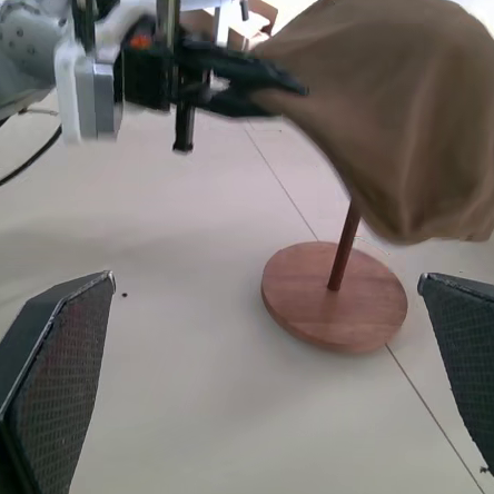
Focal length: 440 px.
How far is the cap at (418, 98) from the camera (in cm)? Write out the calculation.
Real size ≈ 13.1 cm
Edge pixels: (337, 174), (490, 33)
Apparent size = √((490 - 337)² + (174 - 33)²) = 208 px
Distance from the camera = focal length × real size / apparent size = 440 × 13.1 / 208 = 27.7 cm
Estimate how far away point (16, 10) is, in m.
0.295
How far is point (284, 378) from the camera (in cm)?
36.7
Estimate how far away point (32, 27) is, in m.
0.295
